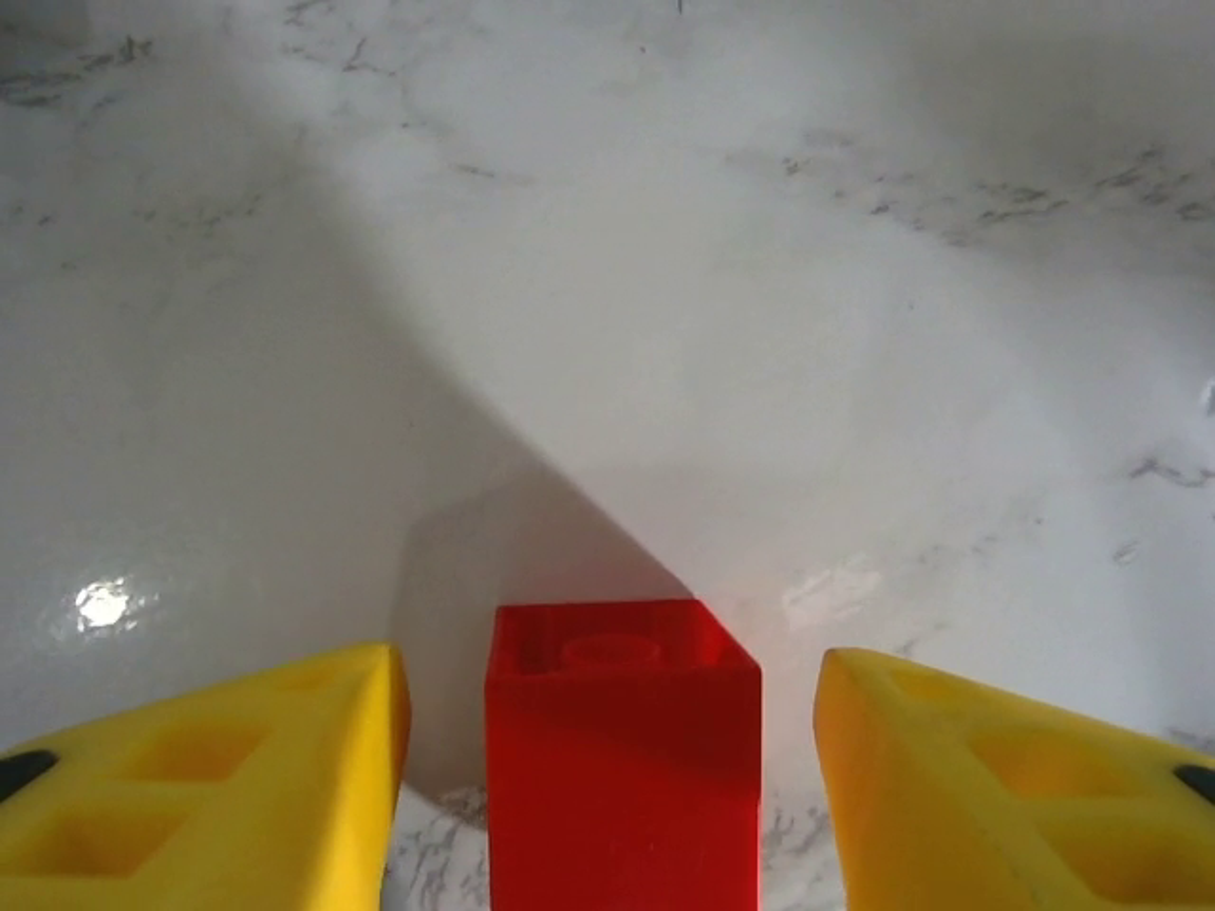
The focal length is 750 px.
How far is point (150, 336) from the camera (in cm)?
10.6
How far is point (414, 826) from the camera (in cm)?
11.3
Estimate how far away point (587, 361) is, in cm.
11.2
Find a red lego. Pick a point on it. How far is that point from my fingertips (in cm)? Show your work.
Where the fingertips would meet: at (612, 683), depth ≈ 9.5 cm
Red lego: at (621, 706), depth ≈ 8.2 cm
Ahead = object depth - fingertip depth = 8.2 - 9.5 = -1.3 cm
Right of the fingertips ≈ 0.1 cm
Down from the fingertips ≈ -0.2 cm
Distance = √(ahead² + right² + down²) = √((-1.3)² + 0.1² + (-0.2)²) = 1.3 cm
